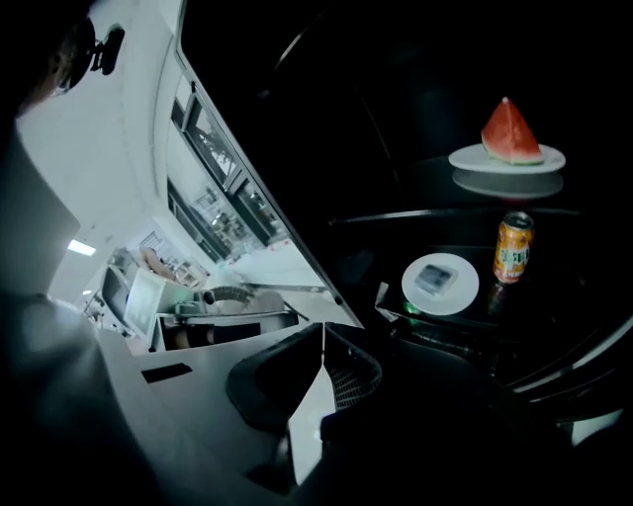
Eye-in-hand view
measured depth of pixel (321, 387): 55.4 centimeters
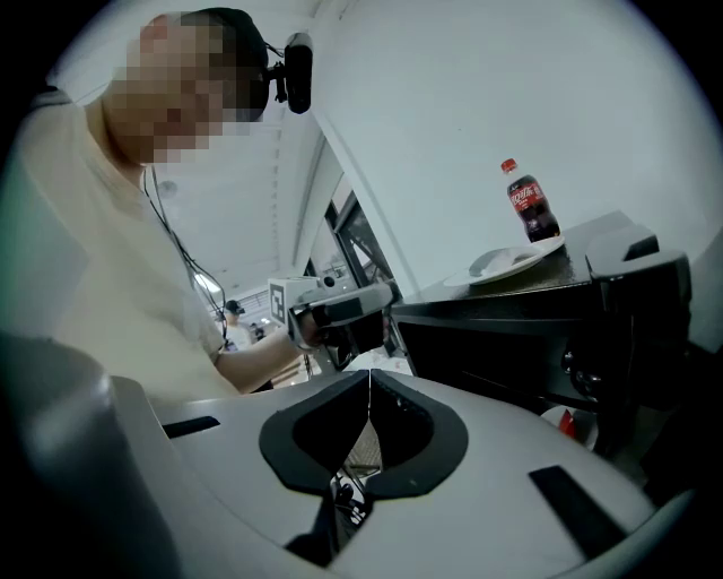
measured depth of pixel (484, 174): 37.9 centimeters
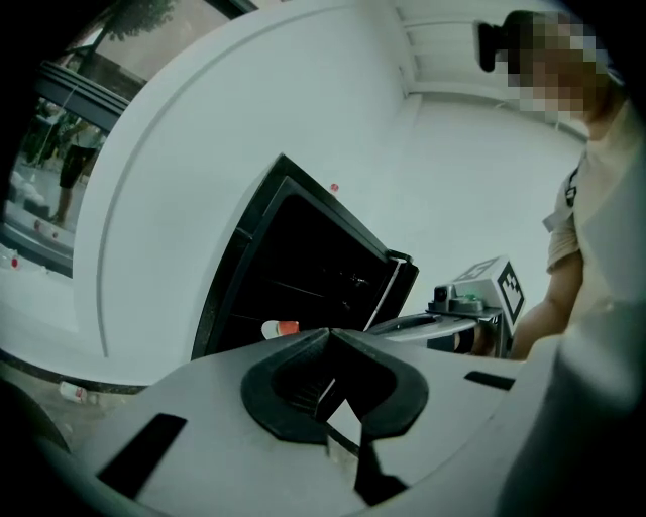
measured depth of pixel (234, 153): 37.4 centimeters
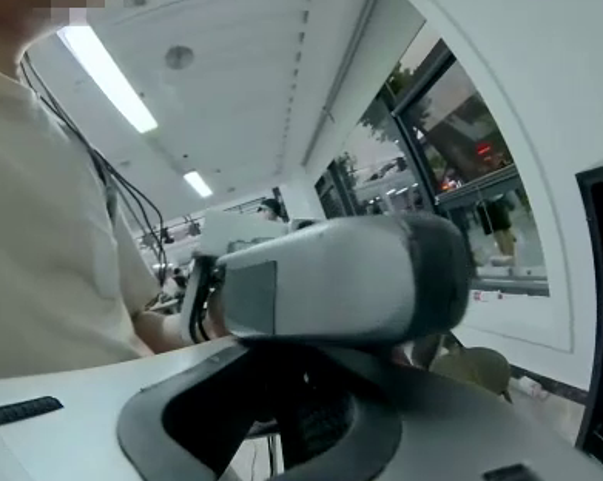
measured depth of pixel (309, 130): 300.7 centimeters
